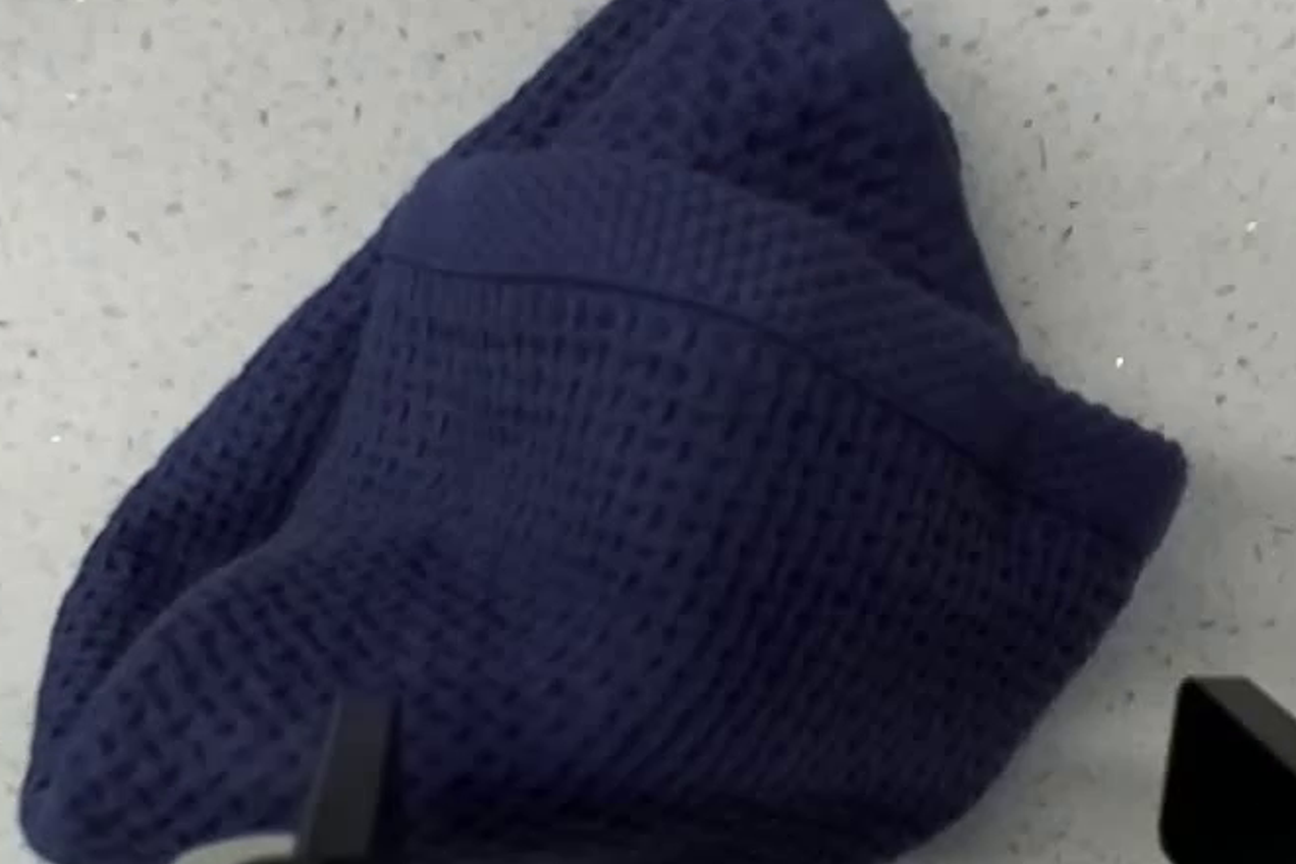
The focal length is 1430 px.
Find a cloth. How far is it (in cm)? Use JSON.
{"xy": [639, 487], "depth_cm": 18.2}
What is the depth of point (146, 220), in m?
0.239
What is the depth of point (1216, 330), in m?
0.252
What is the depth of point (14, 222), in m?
0.239
